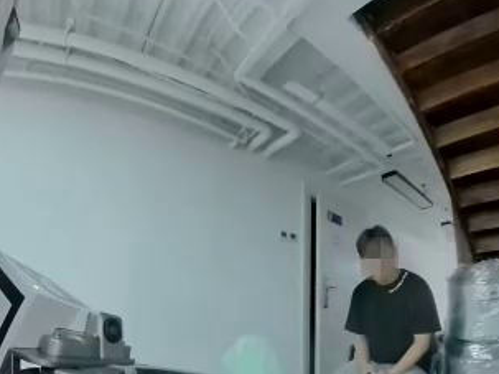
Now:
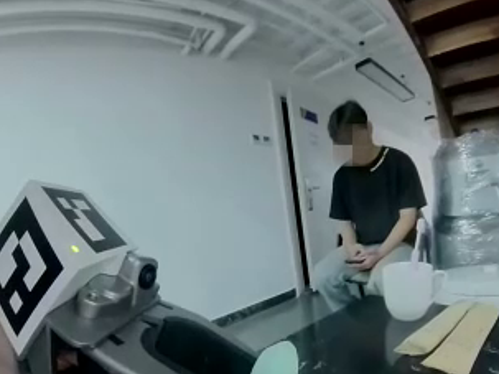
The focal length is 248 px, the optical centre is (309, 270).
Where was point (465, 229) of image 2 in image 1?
[476, 354]
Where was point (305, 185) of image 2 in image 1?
[323, 283]
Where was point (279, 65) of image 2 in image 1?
[313, 168]
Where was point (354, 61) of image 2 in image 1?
[381, 172]
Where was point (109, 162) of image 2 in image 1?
[145, 235]
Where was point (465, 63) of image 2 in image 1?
[484, 184]
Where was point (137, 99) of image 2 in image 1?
[182, 182]
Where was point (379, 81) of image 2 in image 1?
[402, 191]
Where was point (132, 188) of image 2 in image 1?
[161, 264]
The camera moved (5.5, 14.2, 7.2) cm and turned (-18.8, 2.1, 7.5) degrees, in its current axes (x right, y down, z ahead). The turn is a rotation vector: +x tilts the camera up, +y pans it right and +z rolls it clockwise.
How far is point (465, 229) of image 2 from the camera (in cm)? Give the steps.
Same point in image 1: (476, 354)
Lens distortion: too large to triangulate
Estimated depth ~ 114.1 cm
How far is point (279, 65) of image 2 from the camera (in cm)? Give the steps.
Same point in image 1: (313, 168)
Lens distortion: too large to triangulate
Estimated depth ~ 210.4 cm
